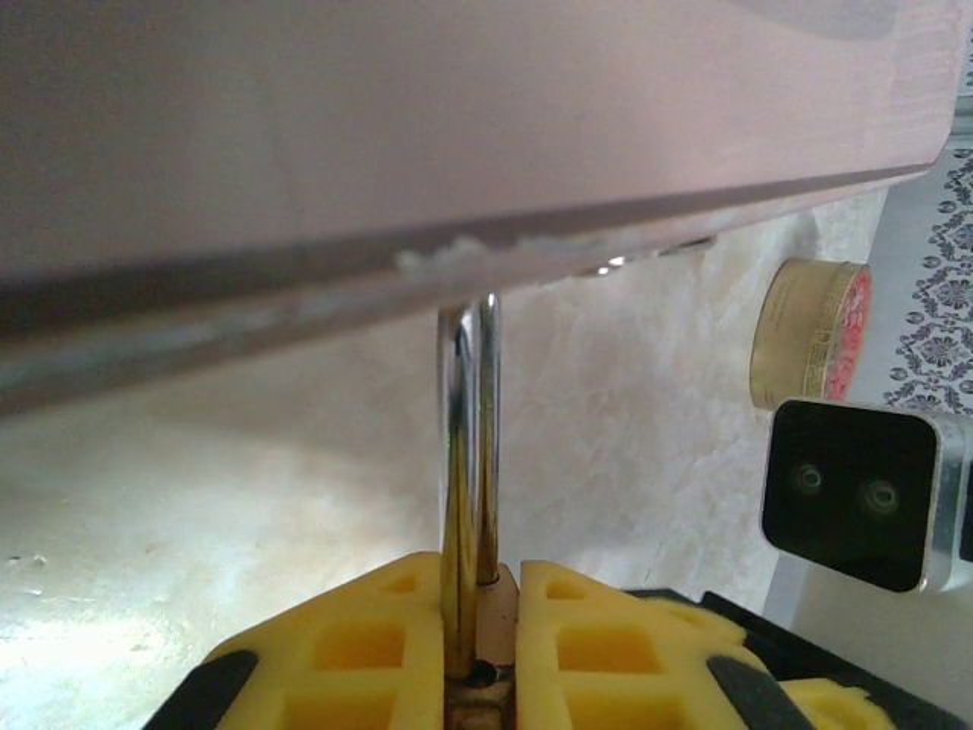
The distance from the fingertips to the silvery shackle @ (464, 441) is 38 millimetres.
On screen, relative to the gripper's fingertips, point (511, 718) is lower.
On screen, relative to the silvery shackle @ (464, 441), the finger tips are lower.
